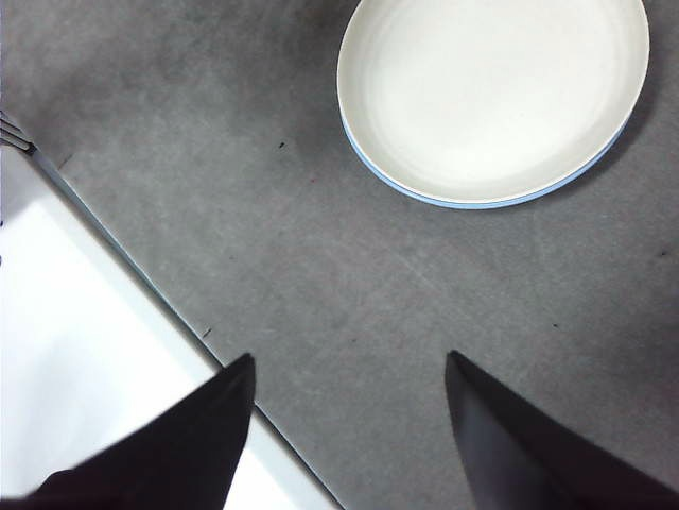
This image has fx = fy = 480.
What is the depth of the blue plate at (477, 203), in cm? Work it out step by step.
Actual size: about 19.1 cm
Edge pixels: (338, 104), (636, 104)
Size in pixels = 636 - 338 = 298 px
Distance = focal length * actual size / size in pixels = 480 * 19.1 / 298 = 30.8 cm
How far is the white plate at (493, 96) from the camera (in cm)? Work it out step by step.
Actual size: about 19.1 cm
Edge pixels: (338, 104), (634, 104)
Size in pixels = 634 - 338 = 296 px
Distance = focal length * actual size / size in pixels = 480 * 19.1 / 296 = 31.0 cm
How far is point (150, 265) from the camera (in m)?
0.385
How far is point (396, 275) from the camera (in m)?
0.335
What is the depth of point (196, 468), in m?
0.087
